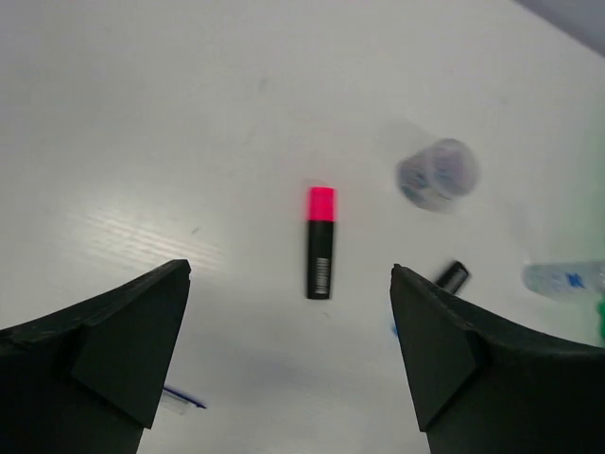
Which lies at a shorter distance from the camera: the pink highlighter @ (x=320, y=244) or the point at (x=381, y=104)? Answer: pink highlighter @ (x=320, y=244)
In terms of depth, which comes first from the camera: the point at (x=361, y=399) or the point at (x=514, y=21)? Answer: point at (x=361, y=399)
Give me the range from the camera to the point at (x=587, y=331). Measure in centimeters. Just the number. Answer: 44.4
The point at (x=381, y=104) is how far from the pink highlighter @ (x=320, y=244) (centimeters)? Just the number. Answer: 17.7
How far does the point at (x=440, y=198) lie from the point of view of this shot (centimeters)? Just the number. Answer: 36.1
Who's closer to the camera, the point at (x=209, y=205) or the point at (x=39, y=343)? Answer: point at (x=39, y=343)
What is the direct line distance between the point at (x=39, y=343) and the point at (x=587, y=331) (centimeters)? Just the number. Answer: 55.4
